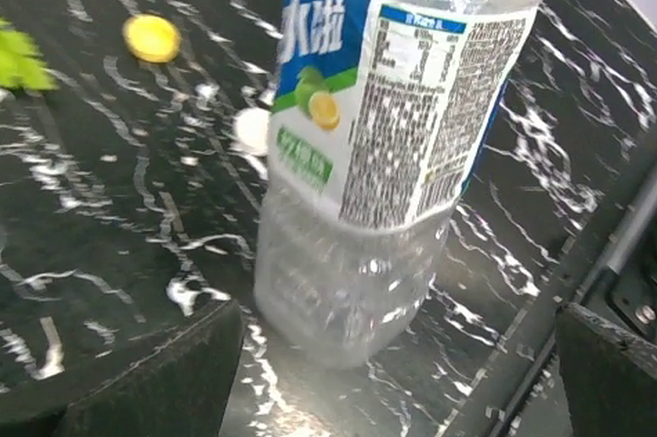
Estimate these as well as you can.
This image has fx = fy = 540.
**Question:** If the robot picked up the yellow cap at [152, 38], which horizontal direction would it need to carry it to reach the bottle?
**Answer:** right

**Question:** Would carrying the bottle to the yellow cap at [152, 38] move it farther from the camera or closer to the camera?
**Answer:** farther

